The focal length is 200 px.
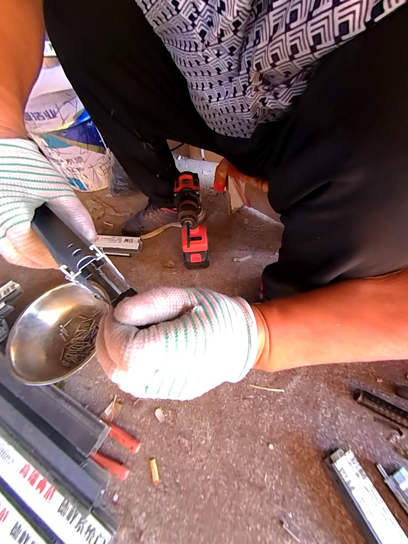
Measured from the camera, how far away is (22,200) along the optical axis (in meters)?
0.184

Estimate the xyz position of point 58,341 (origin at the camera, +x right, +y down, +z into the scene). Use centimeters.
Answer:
(-37.8, 18.1, 52.5)

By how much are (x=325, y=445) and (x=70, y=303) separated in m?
0.653

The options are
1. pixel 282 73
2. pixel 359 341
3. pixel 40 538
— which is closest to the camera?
pixel 282 73

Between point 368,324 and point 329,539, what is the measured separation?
412 millimetres

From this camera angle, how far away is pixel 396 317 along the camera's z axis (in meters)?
0.161

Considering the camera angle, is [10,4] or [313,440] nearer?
[10,4]

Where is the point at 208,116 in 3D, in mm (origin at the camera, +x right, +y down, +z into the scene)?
(8, -242, 313)

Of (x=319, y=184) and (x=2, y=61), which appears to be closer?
(x=319, y=184)

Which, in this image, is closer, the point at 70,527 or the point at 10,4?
the point at 10,4

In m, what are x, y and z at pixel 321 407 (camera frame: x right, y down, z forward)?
(0.239, 0.275, 0.408)

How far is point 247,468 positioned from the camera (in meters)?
0.368

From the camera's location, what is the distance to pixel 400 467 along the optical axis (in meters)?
0.347

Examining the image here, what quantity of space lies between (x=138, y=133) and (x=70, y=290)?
42.2 cm

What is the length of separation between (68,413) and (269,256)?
23.92 inches

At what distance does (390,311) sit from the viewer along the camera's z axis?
0.536ft

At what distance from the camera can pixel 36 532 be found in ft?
1.064

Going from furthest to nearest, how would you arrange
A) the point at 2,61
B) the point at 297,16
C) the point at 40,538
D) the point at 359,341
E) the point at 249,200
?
the point at 249,200 → the point at 40,538 → the point at 2,61 → the point at 359,341 → the point at 297,16

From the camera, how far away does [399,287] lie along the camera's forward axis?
0.163 meters

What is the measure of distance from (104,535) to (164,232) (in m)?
0.671

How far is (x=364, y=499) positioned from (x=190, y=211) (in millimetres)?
558

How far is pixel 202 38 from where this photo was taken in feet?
0.532

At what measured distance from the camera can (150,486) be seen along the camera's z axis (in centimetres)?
36.4
